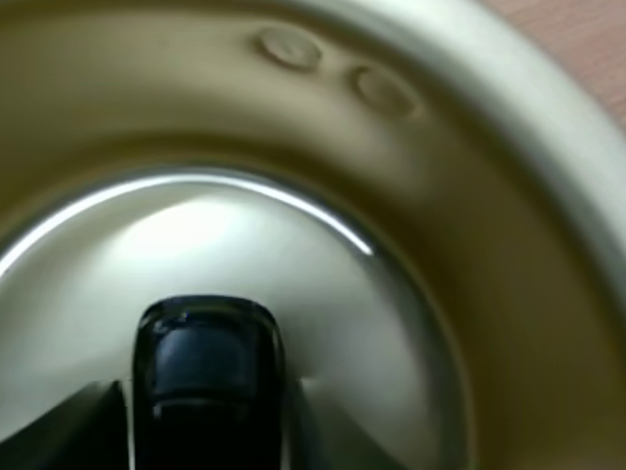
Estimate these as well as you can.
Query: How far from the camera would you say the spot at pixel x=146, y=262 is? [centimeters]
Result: 14.1 centimeters
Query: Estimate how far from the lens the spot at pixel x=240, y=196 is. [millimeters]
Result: 143 millimeters
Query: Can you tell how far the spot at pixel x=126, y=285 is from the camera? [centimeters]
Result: 14.1 centimeters
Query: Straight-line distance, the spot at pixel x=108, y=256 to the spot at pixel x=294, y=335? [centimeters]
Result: 4.7 centimeters
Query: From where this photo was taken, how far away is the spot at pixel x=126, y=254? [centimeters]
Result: 14.1 centimeters
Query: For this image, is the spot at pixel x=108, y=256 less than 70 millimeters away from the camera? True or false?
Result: false
